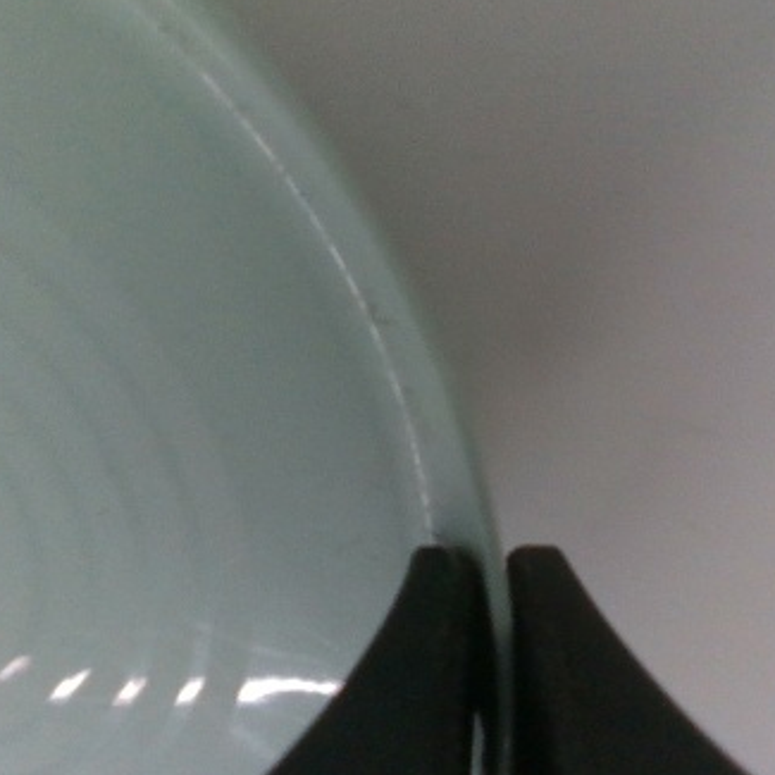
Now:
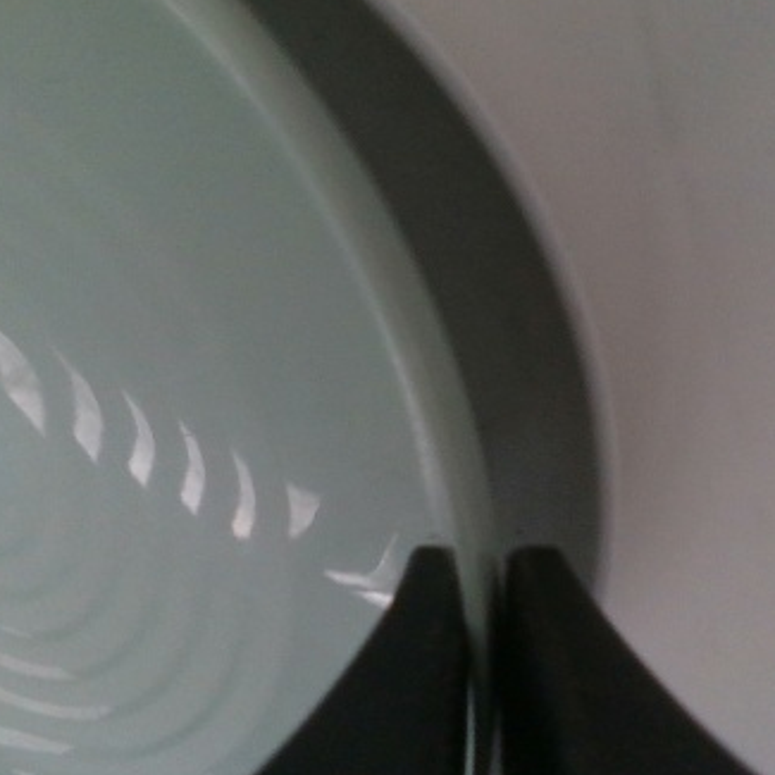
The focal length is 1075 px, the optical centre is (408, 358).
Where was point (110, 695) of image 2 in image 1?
out of view
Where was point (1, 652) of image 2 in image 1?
out of view
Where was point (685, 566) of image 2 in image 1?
out of view
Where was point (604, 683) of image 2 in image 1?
on the gripper
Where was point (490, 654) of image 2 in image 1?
on the gripper
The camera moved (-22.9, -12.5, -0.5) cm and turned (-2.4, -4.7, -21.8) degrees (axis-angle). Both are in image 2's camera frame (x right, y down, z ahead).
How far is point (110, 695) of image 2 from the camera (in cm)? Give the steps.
Match in image 1: out of view, so can't triangulate
Depth by eye ≈ 17.6 cm
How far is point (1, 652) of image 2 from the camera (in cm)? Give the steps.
Match in image 1: out of view, so can't triangulate
Depth by eye ≈ 18.0 cm
